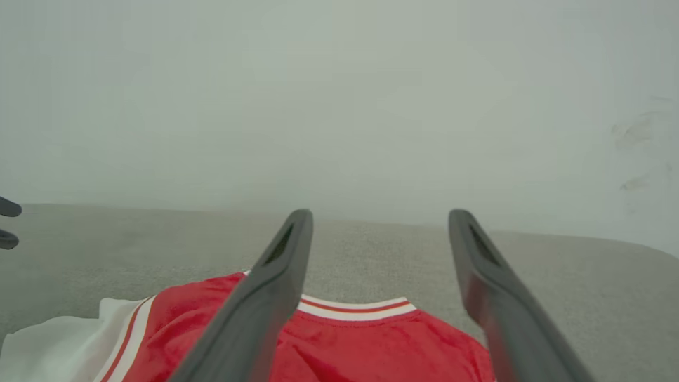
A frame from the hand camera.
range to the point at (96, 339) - 26.2 centimetres.
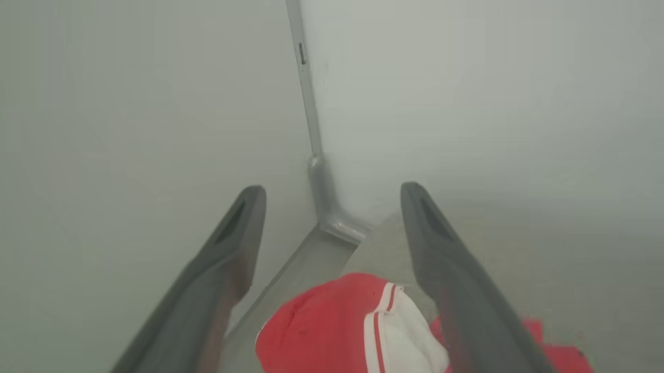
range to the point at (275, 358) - 25.2 centimetres.
